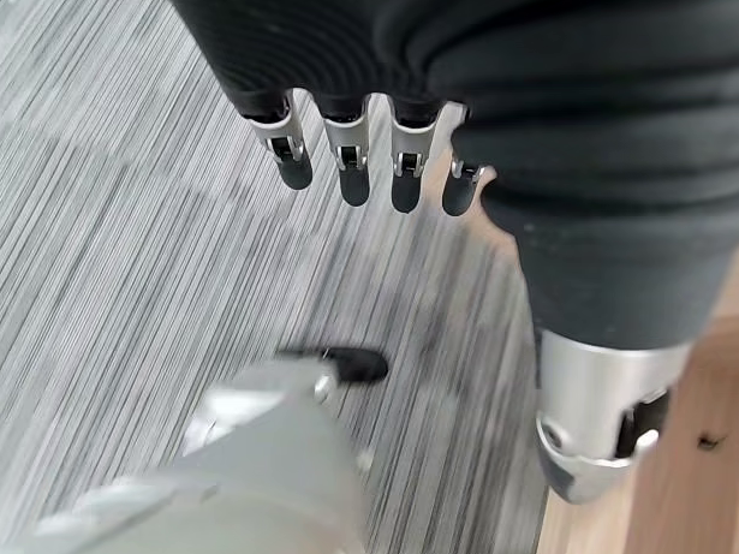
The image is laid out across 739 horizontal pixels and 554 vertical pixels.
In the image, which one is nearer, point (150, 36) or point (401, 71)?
point (401, 71)

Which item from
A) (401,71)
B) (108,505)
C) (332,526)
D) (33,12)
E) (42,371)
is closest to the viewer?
(401,71)

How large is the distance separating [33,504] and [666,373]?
704 mm

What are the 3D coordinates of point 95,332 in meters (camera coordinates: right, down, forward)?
(-0.390, 0.079, 0.545)

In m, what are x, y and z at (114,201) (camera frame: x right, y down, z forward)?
(-0.385, -0.114, 0.588)

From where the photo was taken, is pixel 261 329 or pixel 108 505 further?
pixel 261 329

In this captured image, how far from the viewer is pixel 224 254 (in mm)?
602

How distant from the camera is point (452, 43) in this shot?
0.189ft

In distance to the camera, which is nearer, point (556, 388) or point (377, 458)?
point (556, 388)

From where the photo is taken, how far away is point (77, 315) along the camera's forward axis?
545mm

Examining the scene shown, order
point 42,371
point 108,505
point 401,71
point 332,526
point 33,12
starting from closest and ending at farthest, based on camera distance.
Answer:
point 401,71 < point 108,505 < point 332,526 < point 42,371 < point 33,12

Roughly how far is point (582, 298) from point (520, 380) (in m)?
0.67

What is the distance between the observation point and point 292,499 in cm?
16.5

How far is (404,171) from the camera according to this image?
170 mm

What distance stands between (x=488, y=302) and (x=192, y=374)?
19.72 inches

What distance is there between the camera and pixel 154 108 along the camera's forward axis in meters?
0.63

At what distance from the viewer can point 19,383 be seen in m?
0.51

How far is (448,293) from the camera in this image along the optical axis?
2.183 feet

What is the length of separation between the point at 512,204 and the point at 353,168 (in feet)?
0.39

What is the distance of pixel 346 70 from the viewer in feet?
0.26

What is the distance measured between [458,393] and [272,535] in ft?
1.78

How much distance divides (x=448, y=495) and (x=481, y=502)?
0.196 ft

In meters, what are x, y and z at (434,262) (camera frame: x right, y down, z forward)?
(0.116, -0.026, 0.671)
